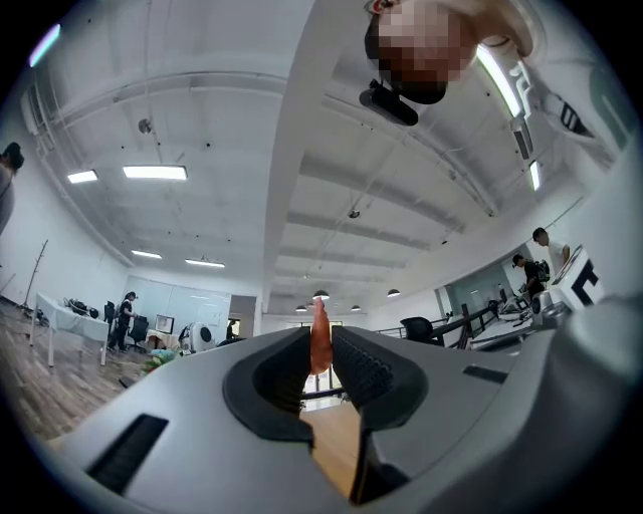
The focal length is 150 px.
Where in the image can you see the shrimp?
(319, 337)

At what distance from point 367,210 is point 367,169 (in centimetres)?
122.2

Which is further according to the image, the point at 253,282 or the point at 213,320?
the point at 253,282

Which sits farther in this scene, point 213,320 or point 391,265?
point 391,265

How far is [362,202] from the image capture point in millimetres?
3420

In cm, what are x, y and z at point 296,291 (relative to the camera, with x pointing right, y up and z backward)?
(-133.2, -202.2, -815.3)

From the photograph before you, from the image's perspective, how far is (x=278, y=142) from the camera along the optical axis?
0.814 m

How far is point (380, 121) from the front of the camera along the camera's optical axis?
1.644 m

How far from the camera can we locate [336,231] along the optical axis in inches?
167.44

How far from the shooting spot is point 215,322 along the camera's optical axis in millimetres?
4468

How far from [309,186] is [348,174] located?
2.738ft

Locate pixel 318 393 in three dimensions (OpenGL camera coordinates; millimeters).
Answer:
(-12, -791, -690)

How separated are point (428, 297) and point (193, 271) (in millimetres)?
9742

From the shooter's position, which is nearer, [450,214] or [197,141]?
[197,141]

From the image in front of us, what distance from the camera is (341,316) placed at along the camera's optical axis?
839.1cm

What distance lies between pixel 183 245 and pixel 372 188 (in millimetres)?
6388

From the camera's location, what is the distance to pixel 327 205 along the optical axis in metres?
3.579

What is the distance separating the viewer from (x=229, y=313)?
5.081 m
